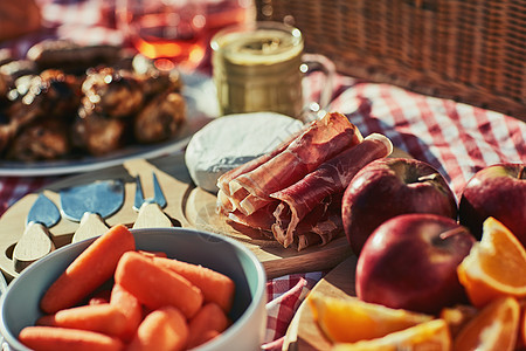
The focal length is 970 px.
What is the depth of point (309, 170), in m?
0.675
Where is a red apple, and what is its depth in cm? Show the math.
Pixel: (414, 263)
Edges: (357, 284), (475, 240)
Size in the image = sqrt((475 - 357)^2 + (284 - 240)^2) = 126 px
Actual size ≈ 7.1 cm
Depth = focal length * actual size / size in the image = 970 * 7.1 / 126 = 54.7 cm
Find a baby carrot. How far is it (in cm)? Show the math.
Pixel: (88, 269)
Edges: (45, 311), (129, 231)
Size in the image = sqrt((129 - 45)^2 + (311 - 231)^2) = 116 px
Actual size ≈ 7.1 cm
Depth = focal length * actual size / size in the image = 970 * 7.1 / 116 = 59.4 cm
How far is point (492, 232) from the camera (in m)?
0.553
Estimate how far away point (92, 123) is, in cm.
81.3
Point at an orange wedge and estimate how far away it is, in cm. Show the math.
Pixel: (359, 318)
Edges: (312, 314), (429, 319)
Size in the image = sqrt((429 - 312)^2 + (319 - 314)^2) = 117 px
Actual size ≈ 6.4 cm
Depth = focal length * actual size / size in the image = 970 * 6.4 / 117 = 53.1 cm
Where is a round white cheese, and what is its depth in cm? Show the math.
Pixel: (234, 144)
Edges: (187, 166), (297, 119)
Size in the image = sqrt((297 - 187)^2 + (166 - 119)^2) = 120 px
Actual size ≈ 9.2 cm
Depth = focal length * actual size / size in the image = 970 * 9.2 / 120 = 74.4 cm
